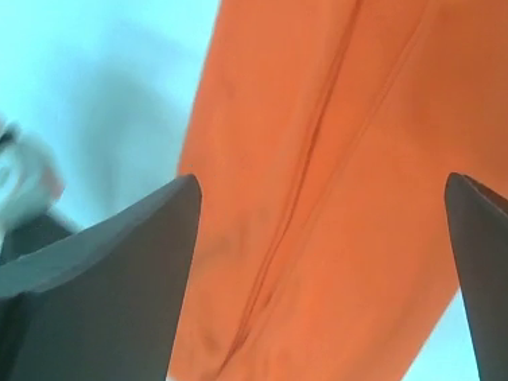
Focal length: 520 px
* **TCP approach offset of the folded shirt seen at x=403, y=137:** 10.8 cm
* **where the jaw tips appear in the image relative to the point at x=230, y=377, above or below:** above
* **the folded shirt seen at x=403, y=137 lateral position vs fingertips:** 4.5 cm to the right
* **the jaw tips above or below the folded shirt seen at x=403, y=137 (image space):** below
